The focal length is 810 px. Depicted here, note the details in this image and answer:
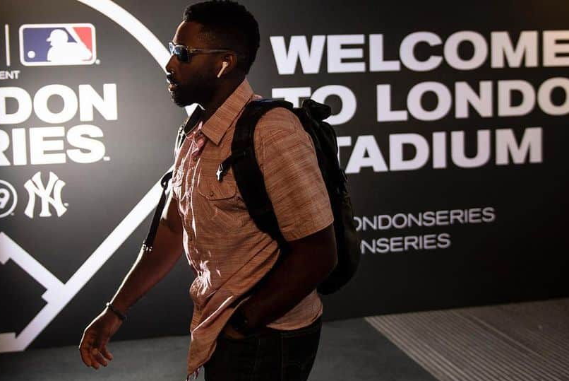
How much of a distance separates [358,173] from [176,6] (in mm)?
1450

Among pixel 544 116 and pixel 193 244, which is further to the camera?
pixel 544 116

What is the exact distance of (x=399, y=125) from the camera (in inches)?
195

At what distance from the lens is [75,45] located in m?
4.43

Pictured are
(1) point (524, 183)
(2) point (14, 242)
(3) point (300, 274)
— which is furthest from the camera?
(1) point (524, 183)

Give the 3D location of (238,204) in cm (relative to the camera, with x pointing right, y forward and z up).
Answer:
(-10, 170, -3)

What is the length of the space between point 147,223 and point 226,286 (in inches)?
116

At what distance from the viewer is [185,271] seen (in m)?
4.71

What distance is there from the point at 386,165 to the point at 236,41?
3261mm

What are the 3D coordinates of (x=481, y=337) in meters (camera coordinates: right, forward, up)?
(1.10, 4.58, -0.82)

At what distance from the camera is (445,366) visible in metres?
4.12

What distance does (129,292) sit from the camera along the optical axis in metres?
2.00

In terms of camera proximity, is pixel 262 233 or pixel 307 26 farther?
pixel 307 26

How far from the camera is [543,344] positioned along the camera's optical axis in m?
4.44

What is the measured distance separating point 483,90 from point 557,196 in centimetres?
87

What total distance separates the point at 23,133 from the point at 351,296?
85.2 inches

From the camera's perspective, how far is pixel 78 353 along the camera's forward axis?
4403 millimetres

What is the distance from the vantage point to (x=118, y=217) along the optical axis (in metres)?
4.58

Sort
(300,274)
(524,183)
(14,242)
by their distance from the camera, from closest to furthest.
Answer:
(300,274)
(14,242)
(524,183)

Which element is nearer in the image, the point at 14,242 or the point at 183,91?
the point at 183,91

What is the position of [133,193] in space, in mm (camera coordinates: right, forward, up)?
(-864, 4586, -16)

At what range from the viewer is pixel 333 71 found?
482 cm

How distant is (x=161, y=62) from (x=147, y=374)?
172 centimetres
